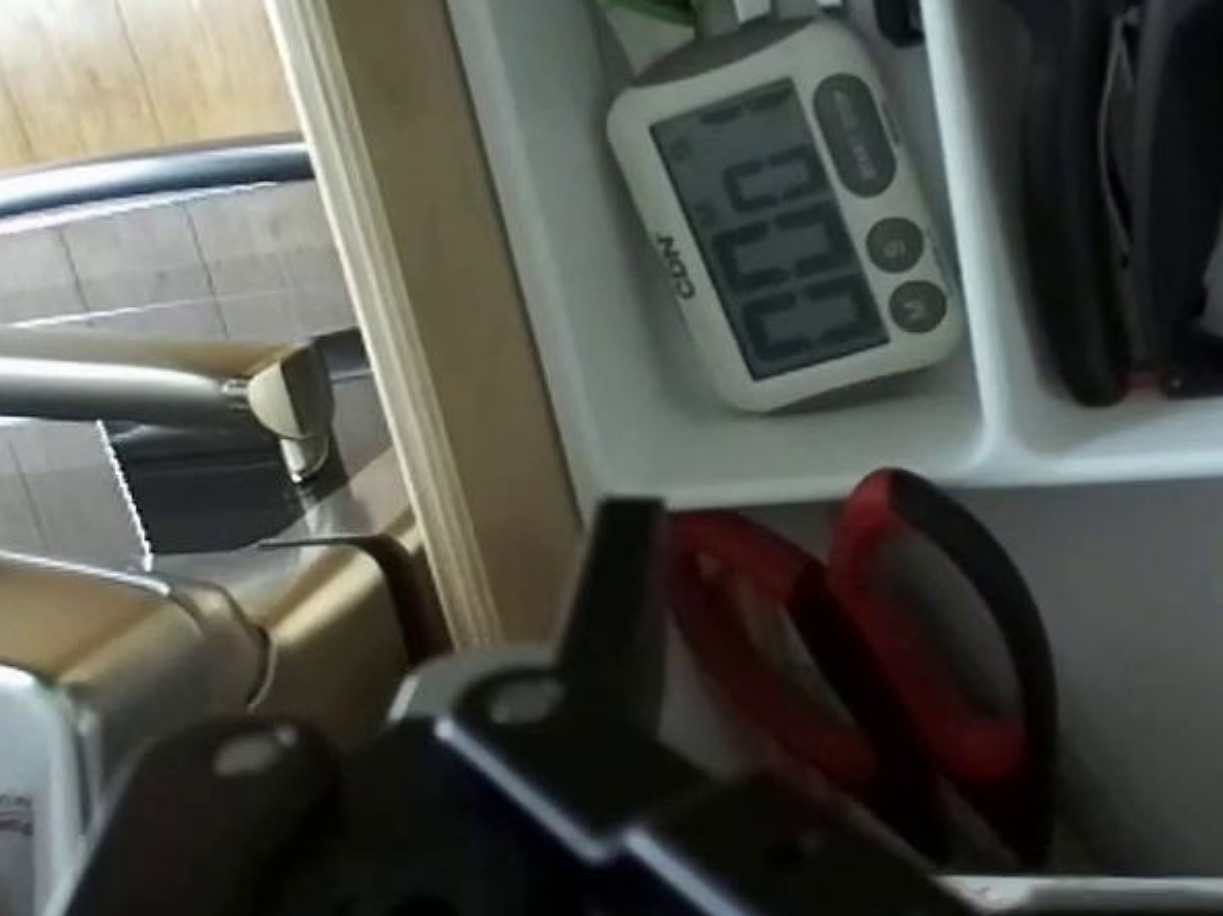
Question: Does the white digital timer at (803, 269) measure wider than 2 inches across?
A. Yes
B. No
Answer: A. Yes

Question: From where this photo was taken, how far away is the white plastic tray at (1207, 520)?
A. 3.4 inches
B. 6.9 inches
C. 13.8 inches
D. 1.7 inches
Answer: C. 13.8 inches

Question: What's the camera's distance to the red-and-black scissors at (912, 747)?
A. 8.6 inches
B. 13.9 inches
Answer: B. 13.9 inches

